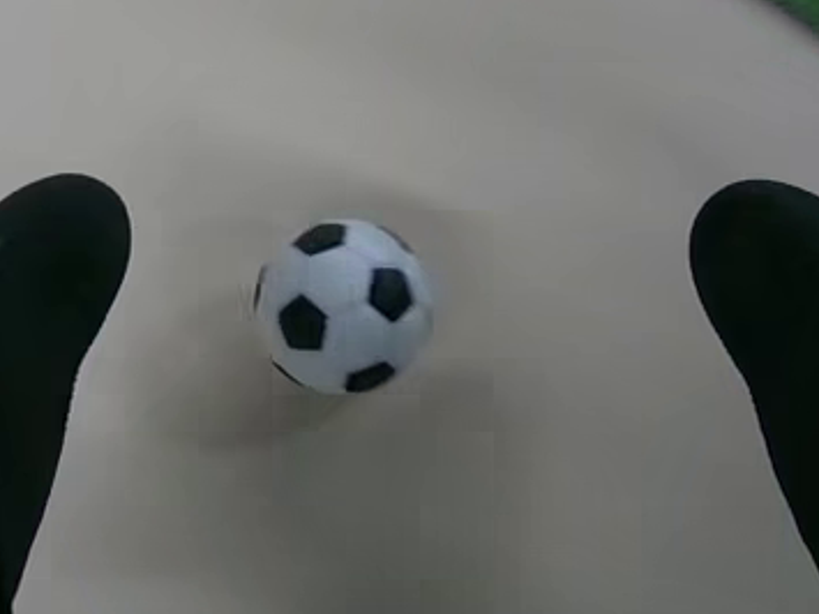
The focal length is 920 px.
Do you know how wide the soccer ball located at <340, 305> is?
2.1 centimetres

